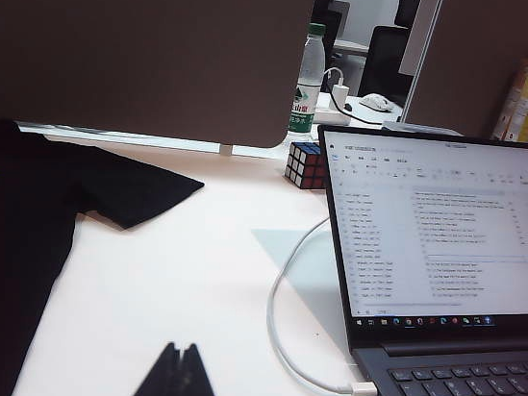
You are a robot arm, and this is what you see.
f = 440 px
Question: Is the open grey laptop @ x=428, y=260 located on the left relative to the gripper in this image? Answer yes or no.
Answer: no

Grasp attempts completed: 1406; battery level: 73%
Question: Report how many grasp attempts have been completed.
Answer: 1406 grasp attempts

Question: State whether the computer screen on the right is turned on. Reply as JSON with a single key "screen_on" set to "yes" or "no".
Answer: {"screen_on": "yes"}

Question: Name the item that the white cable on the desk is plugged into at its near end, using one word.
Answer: Laptop

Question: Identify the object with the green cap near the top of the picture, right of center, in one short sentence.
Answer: It is a clear plastic water bottle with a green and white label.

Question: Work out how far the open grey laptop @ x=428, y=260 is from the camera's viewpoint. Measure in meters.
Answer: 0.399m

